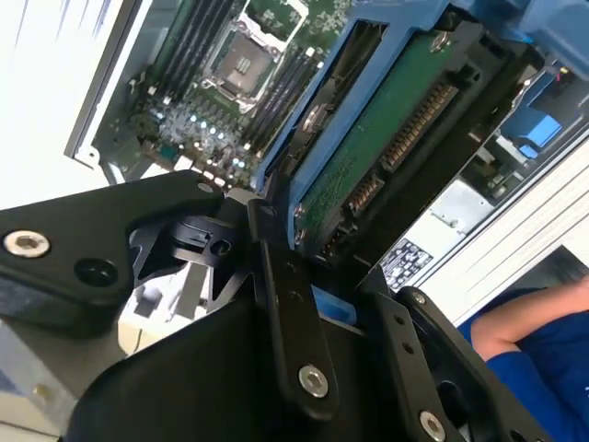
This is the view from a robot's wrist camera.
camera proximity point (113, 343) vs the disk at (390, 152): point (113, 343)
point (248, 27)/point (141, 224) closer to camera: point (141, 224)
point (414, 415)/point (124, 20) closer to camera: point (414, 415)
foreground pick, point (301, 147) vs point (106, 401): point (106, 401)
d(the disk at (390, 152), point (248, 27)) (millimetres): 408
